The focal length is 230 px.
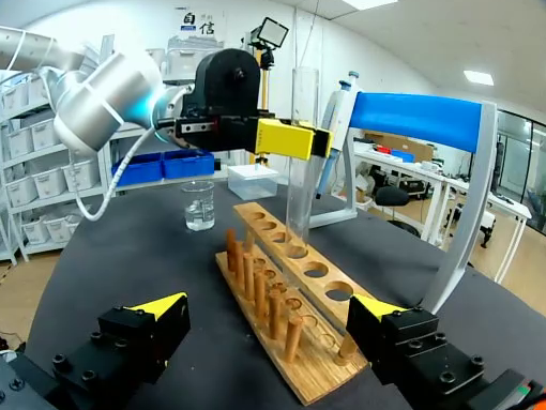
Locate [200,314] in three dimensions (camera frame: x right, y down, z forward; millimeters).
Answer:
(-83, 124, 226)

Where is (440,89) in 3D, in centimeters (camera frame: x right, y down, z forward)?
(427.4, -304.1, 401.6)

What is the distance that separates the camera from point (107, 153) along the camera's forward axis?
137.8 cm

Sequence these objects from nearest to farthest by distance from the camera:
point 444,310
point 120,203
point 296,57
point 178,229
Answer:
point 444,310 → point 178,229 → point 120,203 → point 296,57

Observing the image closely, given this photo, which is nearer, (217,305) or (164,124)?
(164,124)

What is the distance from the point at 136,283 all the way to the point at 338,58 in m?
3.42

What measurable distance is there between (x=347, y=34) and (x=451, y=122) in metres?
3.51

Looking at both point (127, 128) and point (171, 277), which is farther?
point (127, 128)

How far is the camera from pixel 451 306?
220 millimetres

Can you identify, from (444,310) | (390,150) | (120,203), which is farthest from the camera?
(390,150)

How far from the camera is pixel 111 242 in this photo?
351mm

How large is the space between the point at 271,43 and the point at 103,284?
6.265 ft

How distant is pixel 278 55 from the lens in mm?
2240

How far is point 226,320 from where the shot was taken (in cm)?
22.1

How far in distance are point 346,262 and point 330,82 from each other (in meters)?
3.01

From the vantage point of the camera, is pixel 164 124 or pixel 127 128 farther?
pixel 127 128

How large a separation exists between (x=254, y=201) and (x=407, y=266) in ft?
1.29

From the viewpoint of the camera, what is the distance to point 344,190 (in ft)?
7.81

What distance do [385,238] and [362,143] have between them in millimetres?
1979

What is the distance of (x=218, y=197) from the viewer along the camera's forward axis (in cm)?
59.4

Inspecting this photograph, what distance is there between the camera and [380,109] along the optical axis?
0.29 m

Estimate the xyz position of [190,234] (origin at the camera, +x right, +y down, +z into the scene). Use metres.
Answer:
(-0.155, 0.055, 0.399)

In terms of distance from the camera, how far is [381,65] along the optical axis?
3017 millimetres
